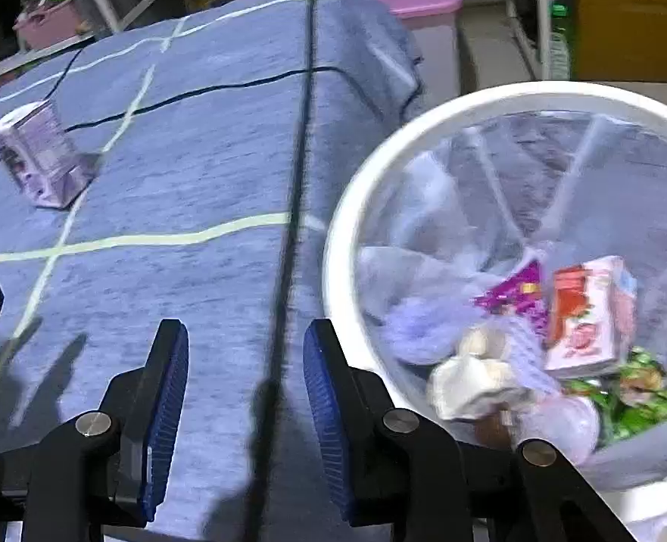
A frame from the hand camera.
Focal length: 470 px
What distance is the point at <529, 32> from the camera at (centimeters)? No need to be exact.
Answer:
107 centimeters
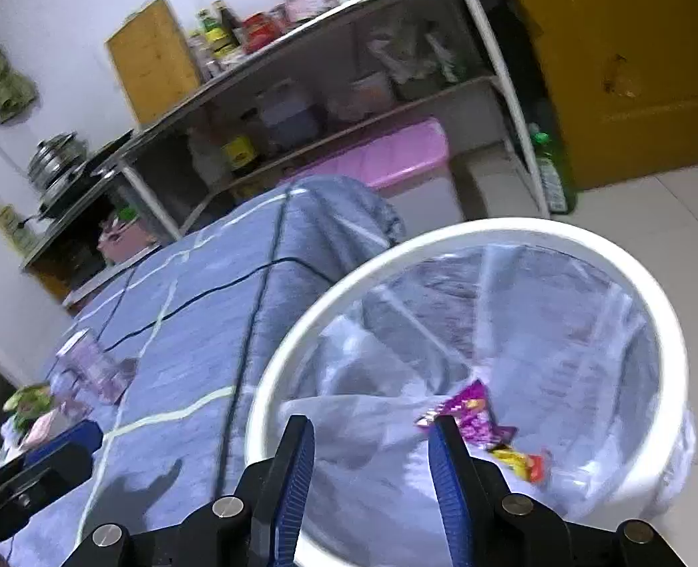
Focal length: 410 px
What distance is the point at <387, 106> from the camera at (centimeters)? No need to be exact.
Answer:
115 centimeters
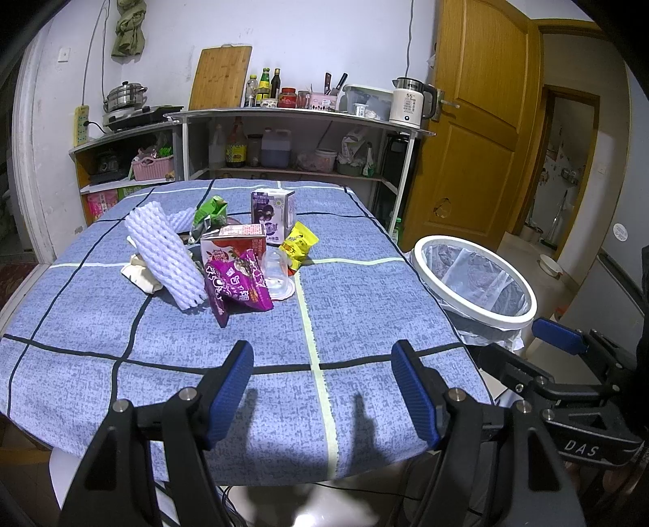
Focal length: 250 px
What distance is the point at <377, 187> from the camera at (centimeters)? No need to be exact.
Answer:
143 centimeters
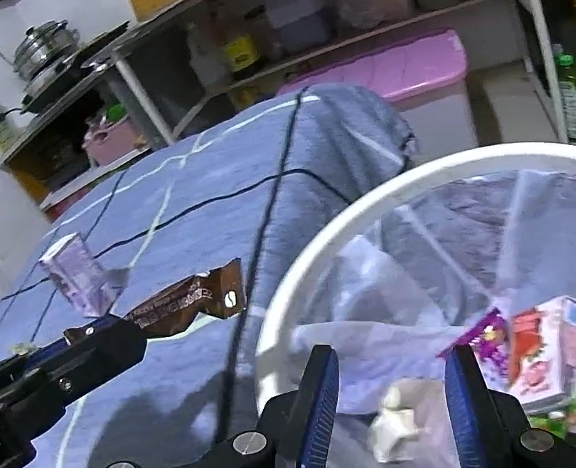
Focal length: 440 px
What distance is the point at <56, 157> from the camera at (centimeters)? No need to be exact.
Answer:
146 centimeters
